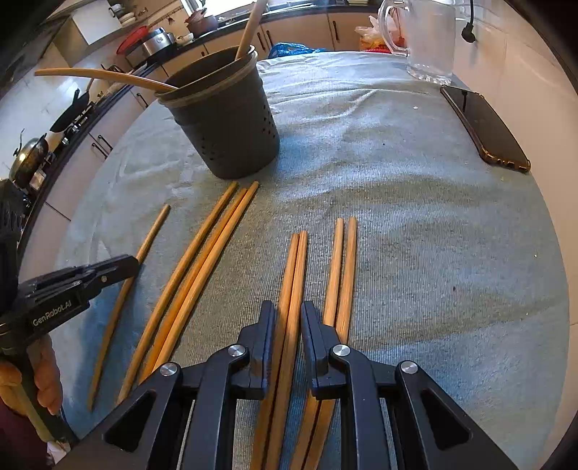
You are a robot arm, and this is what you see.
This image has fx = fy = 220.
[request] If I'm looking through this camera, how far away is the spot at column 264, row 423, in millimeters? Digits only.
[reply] 100
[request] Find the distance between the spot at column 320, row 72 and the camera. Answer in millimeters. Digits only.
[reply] 258
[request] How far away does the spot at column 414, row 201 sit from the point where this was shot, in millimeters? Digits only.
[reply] 139
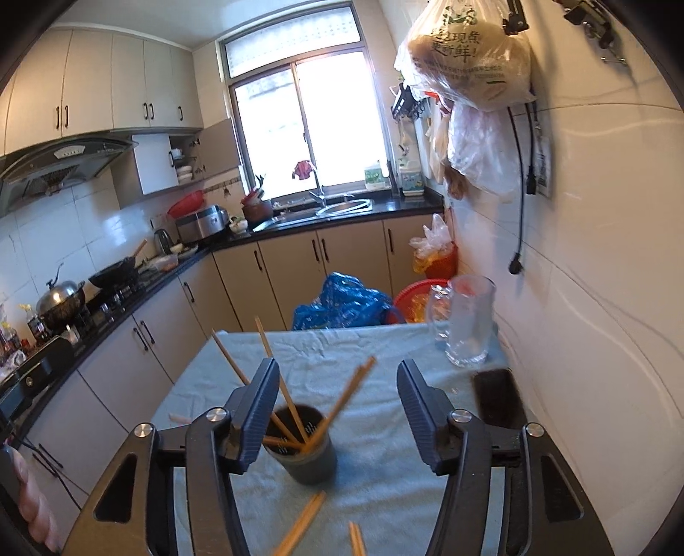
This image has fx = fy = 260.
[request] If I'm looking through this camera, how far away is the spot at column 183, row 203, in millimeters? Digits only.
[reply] 1665
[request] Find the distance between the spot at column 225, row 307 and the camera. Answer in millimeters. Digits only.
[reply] 1687
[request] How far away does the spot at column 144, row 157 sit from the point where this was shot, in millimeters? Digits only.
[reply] 1149
